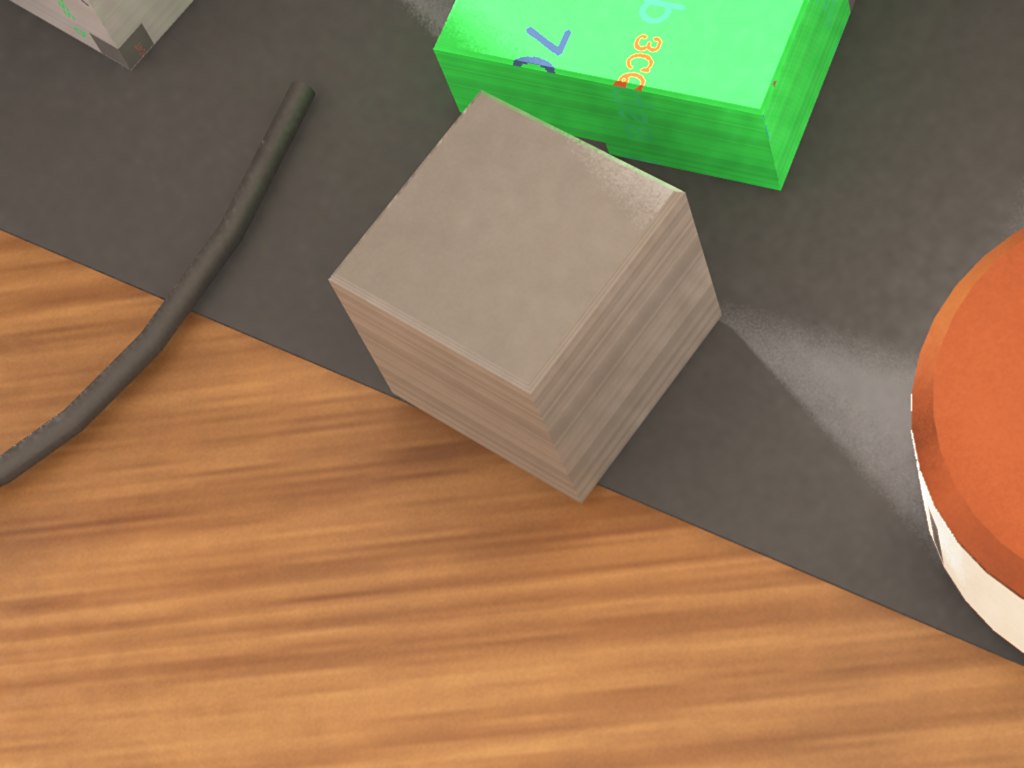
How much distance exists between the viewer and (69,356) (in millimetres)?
500

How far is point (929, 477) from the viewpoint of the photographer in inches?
16.05

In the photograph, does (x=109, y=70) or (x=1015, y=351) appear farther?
(x=109, y=70)

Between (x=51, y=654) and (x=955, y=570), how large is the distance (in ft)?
0.572

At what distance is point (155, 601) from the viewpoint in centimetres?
46.8

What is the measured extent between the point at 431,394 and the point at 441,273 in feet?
0.113

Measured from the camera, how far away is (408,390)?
1.529 feet

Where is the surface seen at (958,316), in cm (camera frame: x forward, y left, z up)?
(41.7, -7.7, 1.2)

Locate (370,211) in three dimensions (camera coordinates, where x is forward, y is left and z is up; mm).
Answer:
(499, 29, 36)

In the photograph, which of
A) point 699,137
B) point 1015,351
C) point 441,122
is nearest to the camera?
point 1015,351

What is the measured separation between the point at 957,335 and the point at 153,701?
0.543 feet

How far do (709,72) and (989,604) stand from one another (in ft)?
0.386

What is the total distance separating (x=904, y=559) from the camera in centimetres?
43.6

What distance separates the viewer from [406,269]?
433mm

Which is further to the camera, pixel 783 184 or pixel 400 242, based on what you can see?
pixel 783 184

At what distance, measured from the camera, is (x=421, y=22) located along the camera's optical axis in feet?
1.704

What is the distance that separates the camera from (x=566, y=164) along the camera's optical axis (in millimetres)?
436

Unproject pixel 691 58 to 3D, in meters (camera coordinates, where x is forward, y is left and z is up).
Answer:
(0.464, -0.034, 0.063)

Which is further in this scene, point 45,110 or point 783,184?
point 45,110

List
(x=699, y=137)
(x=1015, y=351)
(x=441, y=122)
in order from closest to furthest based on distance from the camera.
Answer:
(x=1015, y=351)
(x=699, y=137)
(x=441, y=122)

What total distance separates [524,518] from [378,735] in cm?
5.0

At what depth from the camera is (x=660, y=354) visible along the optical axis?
452 mm

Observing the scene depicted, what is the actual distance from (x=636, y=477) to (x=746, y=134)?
6.9 cm
